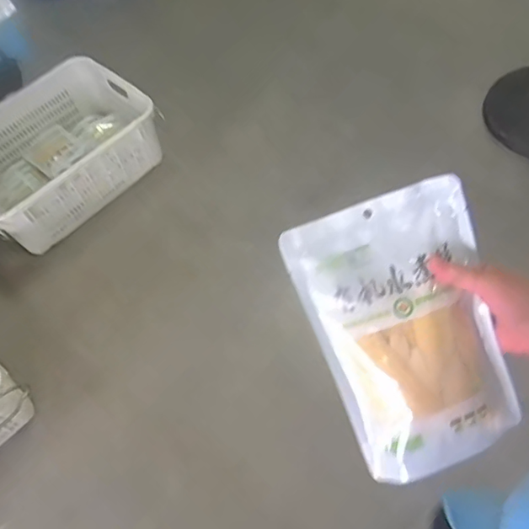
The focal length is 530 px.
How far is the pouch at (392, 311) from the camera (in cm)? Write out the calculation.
Opposite edges: (365, 202), (462, 461)
Real size ≈ 25.1 cm
Size in pixels = √((462 − 365)² + (461 − 202)²) = 277 px
Distance = focal length × real size / size in pixels = 530 × 25.1 / 277 = 48.0 cm
